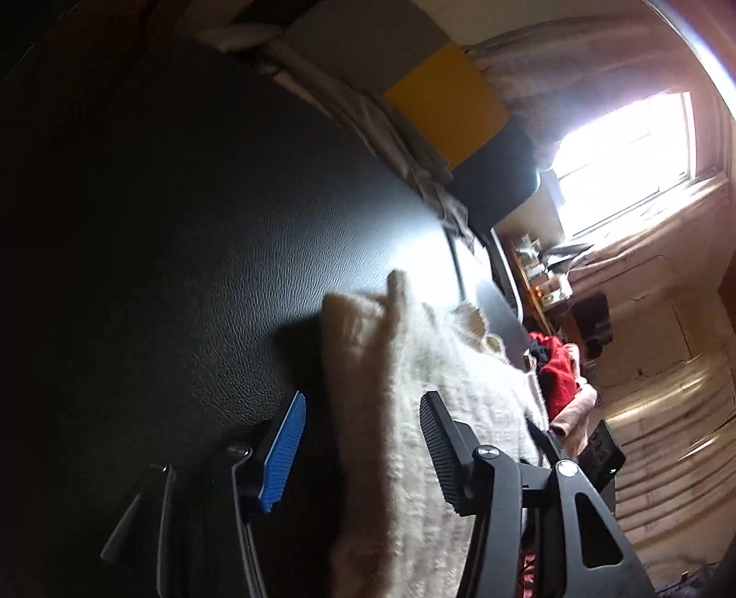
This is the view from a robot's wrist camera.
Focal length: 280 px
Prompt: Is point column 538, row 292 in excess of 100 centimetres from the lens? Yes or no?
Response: yes

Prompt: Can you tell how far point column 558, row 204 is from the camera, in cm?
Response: Point column 558, row 204 sits about 132.0 centimetres away.

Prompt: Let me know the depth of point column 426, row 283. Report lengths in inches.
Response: Depth: 13.2 inches.

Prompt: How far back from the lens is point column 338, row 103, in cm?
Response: Roughly 55.9 centimetres from the viewpoint.

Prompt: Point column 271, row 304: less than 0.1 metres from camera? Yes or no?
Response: no

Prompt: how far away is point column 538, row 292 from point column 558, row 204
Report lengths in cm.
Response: It's about 58.0 centimetres.

